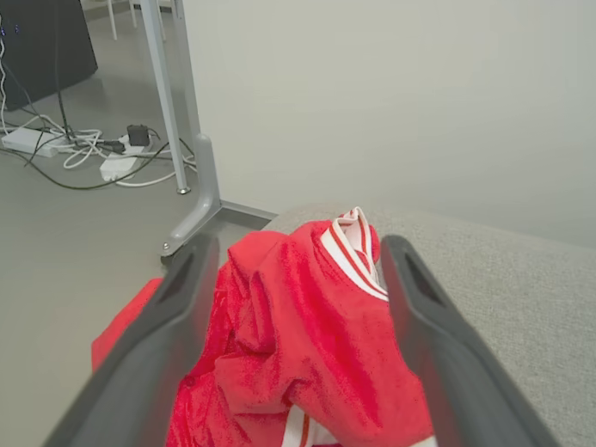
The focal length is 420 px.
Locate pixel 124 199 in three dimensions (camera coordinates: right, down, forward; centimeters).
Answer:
(-46.6, -6.6, 113.9)

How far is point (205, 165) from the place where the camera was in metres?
0.958

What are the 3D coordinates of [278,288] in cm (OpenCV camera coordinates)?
(-1.0, 3.4, 21.9)

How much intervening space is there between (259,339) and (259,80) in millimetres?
669

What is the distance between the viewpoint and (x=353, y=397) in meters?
0.190

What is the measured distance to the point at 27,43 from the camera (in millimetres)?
1397

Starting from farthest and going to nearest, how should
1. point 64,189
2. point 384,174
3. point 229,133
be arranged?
point 64,189 > point 229,133 > point 384,174

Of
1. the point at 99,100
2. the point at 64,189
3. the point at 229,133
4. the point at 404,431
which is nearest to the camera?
the point at 404,431

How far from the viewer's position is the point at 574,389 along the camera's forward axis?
0.280m

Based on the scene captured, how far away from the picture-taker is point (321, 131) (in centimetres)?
79.9

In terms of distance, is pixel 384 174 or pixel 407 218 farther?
pixel 384 174

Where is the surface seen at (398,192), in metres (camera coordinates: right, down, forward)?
(0.192, -0.058, 0.799)

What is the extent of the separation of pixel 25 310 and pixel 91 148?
0.628 m

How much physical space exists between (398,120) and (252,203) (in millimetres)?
407

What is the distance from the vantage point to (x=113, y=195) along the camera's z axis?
1.159 m

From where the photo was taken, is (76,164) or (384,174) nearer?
(384,174)

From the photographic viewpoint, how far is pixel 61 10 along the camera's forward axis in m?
1.458

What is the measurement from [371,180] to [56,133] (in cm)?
118.2

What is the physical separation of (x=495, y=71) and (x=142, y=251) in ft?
2.624

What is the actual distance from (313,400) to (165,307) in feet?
0.410

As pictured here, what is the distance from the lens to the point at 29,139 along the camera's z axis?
1.404m

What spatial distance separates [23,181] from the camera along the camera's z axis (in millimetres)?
1272

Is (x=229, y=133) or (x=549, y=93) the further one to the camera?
(x=229, y=133)
